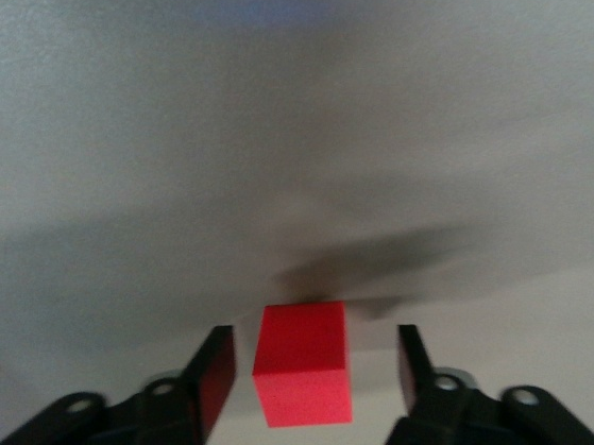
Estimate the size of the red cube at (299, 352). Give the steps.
True size ≈ 4.7 cm
Edge pixels: (296, 305), (304, 425)
Size in pixels = √((304 - 296)² + (425 - 305)²) = 120 px
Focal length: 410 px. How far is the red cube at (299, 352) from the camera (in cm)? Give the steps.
Distance from the camera = focal length × true size / size in pixels = 410 × 4.7 / 120 = 16.1 cm
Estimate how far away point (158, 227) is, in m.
0.156
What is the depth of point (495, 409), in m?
0.107
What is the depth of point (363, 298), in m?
0.177
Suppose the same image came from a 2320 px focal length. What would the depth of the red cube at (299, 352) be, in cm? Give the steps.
Distance from the camera = focal length × true size / size in pixels = 2320 × 4.7 / 120 = 90.9 cm
